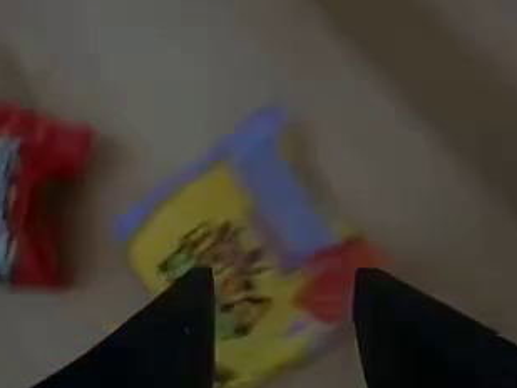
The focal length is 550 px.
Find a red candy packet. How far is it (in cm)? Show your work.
Pixel: (24, 153)
Opposite edges: (1, 281), (31, 110)
Size in the image = sqrt((31 - 1)^2 + (281 - 110)^2) = 174 px
Physical size: about 6.8 cm
Depth = focal length * physical size / size in the image = 550 * 6.8 / 174 = 21.5 cm
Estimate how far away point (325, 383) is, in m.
0.177
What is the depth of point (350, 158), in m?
0.180
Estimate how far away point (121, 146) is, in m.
0.214
